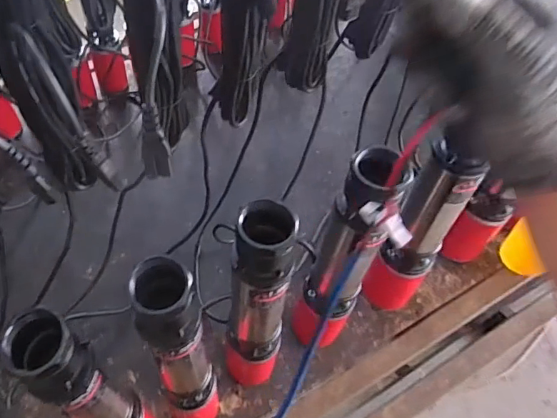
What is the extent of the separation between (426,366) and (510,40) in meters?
0.656

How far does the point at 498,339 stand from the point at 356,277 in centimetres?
31.0

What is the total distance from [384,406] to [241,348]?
275mm

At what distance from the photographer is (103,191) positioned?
86.8cm

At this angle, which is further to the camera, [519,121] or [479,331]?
[479,331]

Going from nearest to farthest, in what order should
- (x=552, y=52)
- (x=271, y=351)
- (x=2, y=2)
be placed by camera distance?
(x=552, y=52), (x=2, y=2), (x=271, y=351)

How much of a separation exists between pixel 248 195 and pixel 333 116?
328 mm

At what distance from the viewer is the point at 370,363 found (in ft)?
2.671

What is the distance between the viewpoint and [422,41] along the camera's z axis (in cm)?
29.8

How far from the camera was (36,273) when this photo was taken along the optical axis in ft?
2.632

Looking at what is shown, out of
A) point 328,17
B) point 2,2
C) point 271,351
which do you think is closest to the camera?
point 2,2

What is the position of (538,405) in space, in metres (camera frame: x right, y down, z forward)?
(0.684, 0.527, 1.503)

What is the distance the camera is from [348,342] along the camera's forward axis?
0.831 metres

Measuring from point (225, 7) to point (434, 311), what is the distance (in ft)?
2.079

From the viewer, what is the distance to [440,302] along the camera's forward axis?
35.08 inches

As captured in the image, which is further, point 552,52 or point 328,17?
point 328,17

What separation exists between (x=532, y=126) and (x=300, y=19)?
1.177 ft

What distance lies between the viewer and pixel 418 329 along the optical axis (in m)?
0.853

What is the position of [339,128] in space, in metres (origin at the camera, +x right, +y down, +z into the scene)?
(0.133, -0.197, 1.131)

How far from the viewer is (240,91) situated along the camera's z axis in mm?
577

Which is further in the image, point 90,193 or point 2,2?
point 90,193

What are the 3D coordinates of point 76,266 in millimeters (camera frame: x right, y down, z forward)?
(-383, 107, 820)

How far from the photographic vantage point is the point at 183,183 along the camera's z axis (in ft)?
3.093
